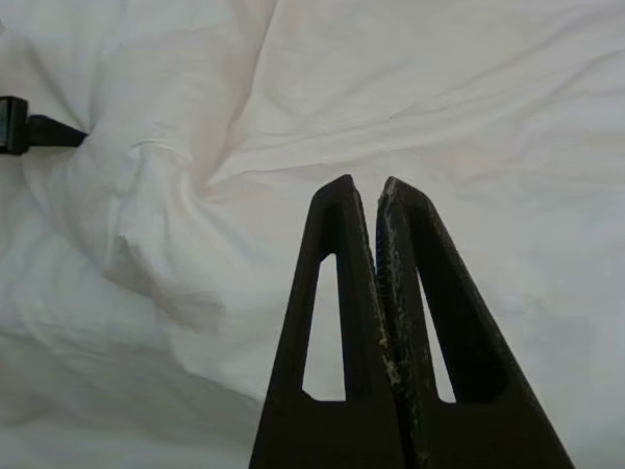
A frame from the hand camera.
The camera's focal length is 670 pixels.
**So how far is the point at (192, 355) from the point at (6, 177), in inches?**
13.8

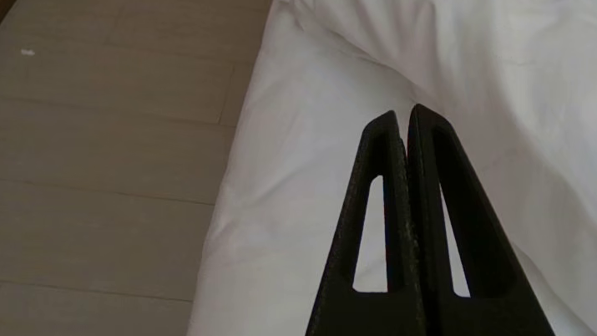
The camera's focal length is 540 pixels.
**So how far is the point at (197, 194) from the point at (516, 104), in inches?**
32.1

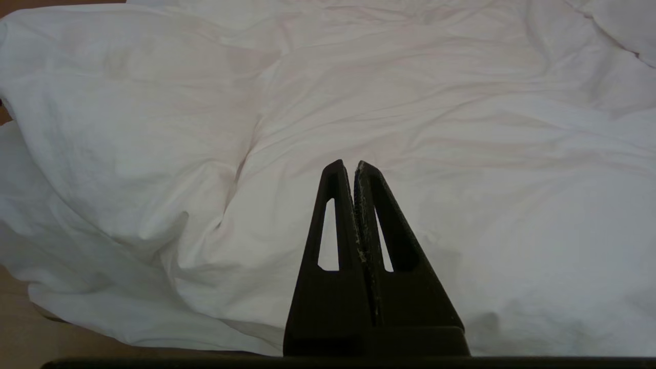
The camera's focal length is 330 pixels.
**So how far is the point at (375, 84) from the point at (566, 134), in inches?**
11.7

